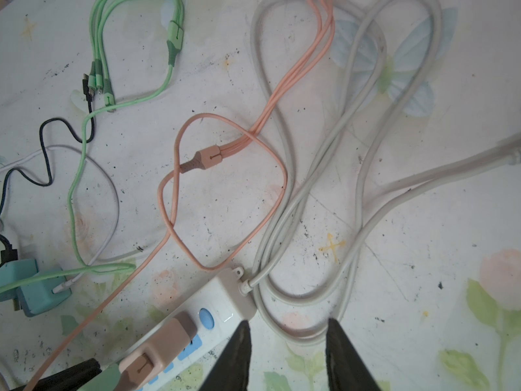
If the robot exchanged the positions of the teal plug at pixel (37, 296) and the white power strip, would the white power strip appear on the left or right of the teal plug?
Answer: left
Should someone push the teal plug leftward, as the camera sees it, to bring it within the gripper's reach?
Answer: no
